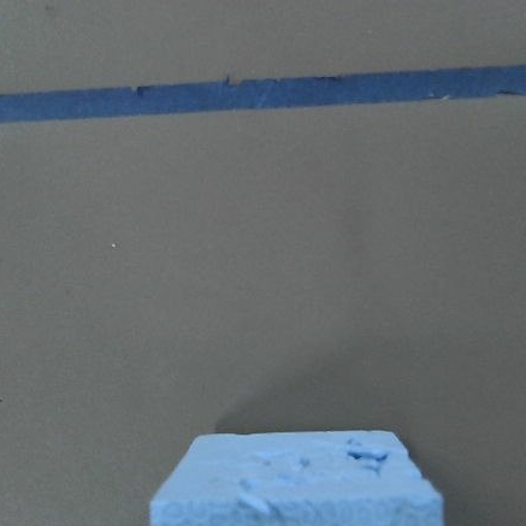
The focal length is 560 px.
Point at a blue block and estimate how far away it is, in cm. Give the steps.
Position in the image: (307, 504)
Opposite edges: (151, 504), (442, 504)
Span in the image = 442 - 151 = 291 px
Physical span ~ 6.1 cm
Distance = focal length * physical span / span in the image = 560 * 6.1 / 291 = 11.7 cm
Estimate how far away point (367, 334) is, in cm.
17.9
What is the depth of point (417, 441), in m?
0.177
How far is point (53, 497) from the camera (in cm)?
18.3
